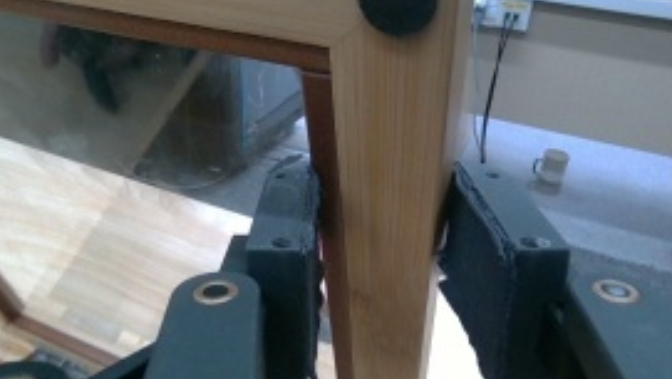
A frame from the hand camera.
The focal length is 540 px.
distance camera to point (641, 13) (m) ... 1.252
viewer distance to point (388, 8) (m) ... 0.072
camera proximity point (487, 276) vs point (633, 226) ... point (487, 276)
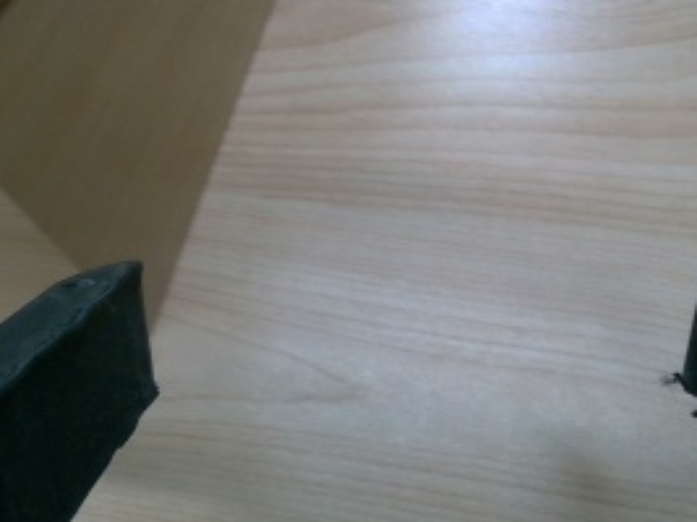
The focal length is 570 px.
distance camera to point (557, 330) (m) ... 0.133
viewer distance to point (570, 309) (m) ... 0.135
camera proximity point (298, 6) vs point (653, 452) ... point (653, 452)
